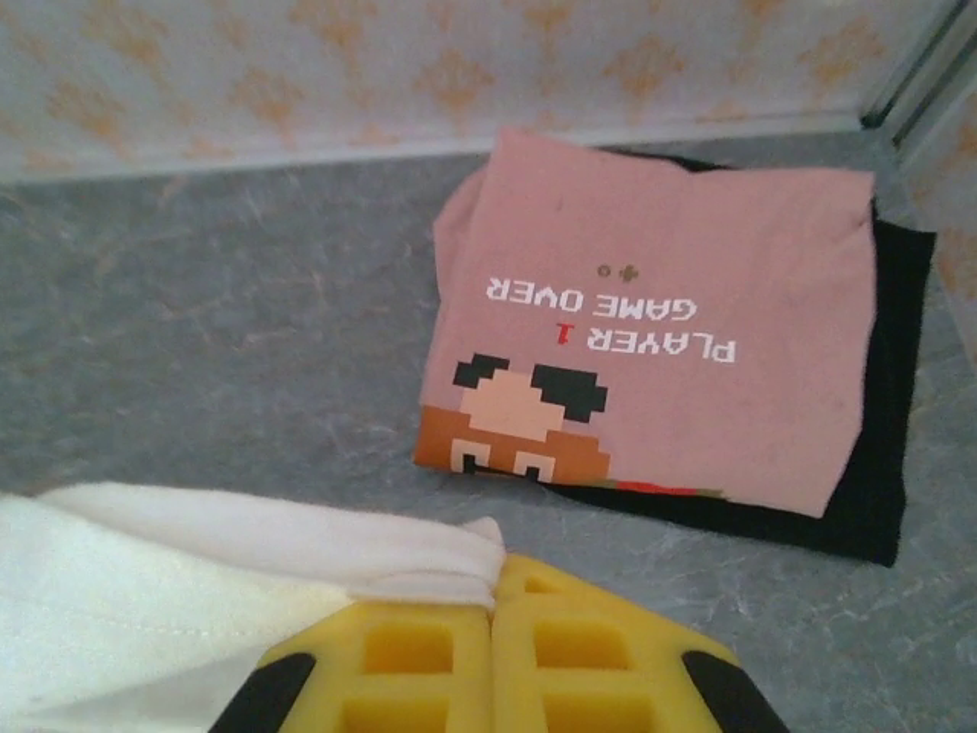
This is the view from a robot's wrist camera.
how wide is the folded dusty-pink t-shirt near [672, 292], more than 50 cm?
no
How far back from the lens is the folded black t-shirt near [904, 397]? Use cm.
35.2 cm
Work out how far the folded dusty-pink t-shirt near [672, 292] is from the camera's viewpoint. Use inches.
12.9 in
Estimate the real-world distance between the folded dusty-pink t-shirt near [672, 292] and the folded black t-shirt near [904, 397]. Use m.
0.160 m
